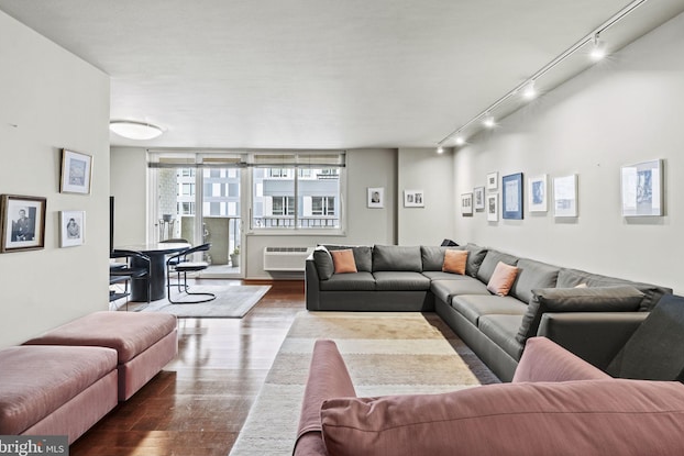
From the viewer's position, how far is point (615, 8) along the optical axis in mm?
2460

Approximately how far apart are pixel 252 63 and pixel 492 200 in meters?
3.90

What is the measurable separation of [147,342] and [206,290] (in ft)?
12.5

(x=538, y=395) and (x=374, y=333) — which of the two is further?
(x=374, y=333)

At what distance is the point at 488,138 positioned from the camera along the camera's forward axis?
584 centimetres

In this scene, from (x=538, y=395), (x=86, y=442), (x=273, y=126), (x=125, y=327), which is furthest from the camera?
(x=273, y=126)

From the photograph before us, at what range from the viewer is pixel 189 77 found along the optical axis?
12.3 ft

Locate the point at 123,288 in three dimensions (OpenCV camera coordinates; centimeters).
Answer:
(-396, 110, 696)

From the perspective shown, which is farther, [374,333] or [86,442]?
[374,333]

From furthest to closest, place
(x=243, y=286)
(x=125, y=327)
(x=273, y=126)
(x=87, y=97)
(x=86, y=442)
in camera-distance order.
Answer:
(x=243, y=286), (x=273, y=126), (x=87, y=97), (x=125, y=327), (x=86, y=442)

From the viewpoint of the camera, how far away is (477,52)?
10.3ft

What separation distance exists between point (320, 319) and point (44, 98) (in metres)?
3.46

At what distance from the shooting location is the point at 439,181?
757 centimetres

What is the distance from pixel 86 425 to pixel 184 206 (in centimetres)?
631

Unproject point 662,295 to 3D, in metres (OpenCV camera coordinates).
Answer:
(2.13, 0.44, 2.52)

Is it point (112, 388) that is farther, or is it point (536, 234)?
point (536, 234)

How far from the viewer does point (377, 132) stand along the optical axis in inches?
243

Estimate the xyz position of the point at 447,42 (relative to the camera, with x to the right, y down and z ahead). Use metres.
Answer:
(0.82, -1.45, 2.96)

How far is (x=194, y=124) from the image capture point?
570 centimetres

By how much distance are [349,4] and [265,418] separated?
8.85 feet

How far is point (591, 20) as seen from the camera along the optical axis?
262 centimetres

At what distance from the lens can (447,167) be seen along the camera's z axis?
759 cm

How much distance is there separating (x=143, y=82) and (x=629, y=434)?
4484mm
